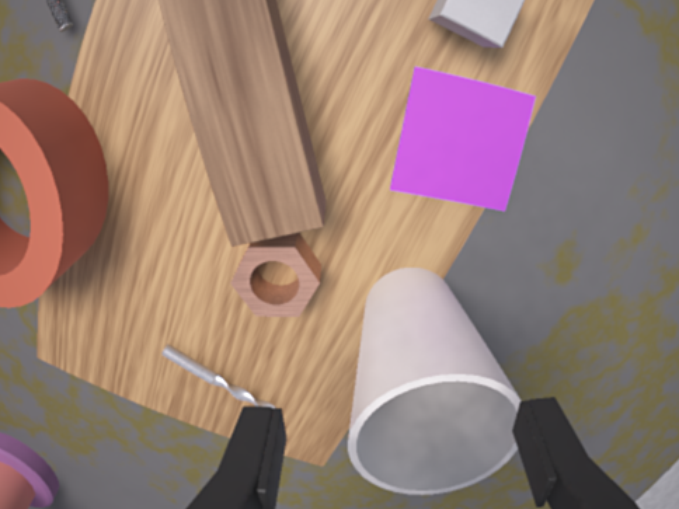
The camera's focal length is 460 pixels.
> How far are the nut at pixel (271, 293) and the point at (79, 293) from each other?
~12.5 cm
> From where this photo was taken, how far away is the tile at pixel (460, 139)?
~20.9 cm
> The cup at pixel (434, 417) and the block at pixel (241, 89): which is further from the camera?
the cup
